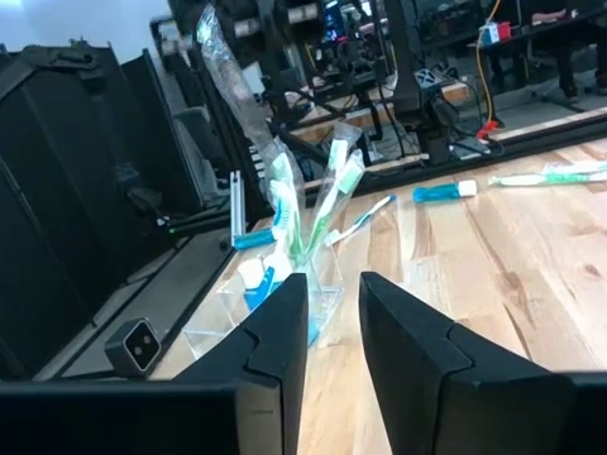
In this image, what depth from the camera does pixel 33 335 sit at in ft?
7.61

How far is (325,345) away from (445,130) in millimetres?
478

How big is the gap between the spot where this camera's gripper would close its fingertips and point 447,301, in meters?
0.33

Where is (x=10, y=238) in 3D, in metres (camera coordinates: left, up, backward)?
(1.696, -0.062, -2.360)

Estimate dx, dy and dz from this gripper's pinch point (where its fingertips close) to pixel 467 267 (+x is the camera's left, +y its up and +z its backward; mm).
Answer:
(-166, -25, -335)

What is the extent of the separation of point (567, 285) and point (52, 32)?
4.04m

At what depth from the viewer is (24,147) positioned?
264.1cm

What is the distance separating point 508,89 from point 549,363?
14.692 feet

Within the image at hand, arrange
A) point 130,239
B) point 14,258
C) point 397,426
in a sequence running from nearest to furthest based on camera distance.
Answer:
point 397,426 → point 14,258 → point 130,239

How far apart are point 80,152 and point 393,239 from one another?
3188 mm

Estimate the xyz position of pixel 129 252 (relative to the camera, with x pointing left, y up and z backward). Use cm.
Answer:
(141.3, -20.0, -333.9)

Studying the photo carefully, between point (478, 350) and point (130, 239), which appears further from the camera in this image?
point (130, 239)

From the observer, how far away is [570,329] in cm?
32.3

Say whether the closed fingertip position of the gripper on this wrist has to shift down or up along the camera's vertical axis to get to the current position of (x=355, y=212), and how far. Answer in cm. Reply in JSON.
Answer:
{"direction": "up", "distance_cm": 4.3}

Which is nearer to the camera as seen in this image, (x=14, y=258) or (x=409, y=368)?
(x=409, y=368)

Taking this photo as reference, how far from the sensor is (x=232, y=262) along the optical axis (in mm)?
665

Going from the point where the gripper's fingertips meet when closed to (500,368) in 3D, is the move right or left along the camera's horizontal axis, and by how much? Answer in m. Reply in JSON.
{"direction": "right", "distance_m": 0.019}

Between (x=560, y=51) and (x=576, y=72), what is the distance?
0.46 meters

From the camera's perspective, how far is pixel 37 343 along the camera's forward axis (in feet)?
7.62

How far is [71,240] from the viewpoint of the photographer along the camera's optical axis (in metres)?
2.81

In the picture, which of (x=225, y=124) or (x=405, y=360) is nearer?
(x=405, y=360)

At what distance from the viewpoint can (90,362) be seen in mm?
2258

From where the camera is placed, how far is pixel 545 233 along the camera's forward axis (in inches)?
18.09

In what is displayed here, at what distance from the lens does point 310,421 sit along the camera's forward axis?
1.046 ft

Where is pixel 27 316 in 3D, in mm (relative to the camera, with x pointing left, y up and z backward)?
(1567, -506, -2312)

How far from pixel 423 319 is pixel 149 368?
42.6 cm

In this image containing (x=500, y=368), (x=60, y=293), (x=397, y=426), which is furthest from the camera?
(x=60, y=293)
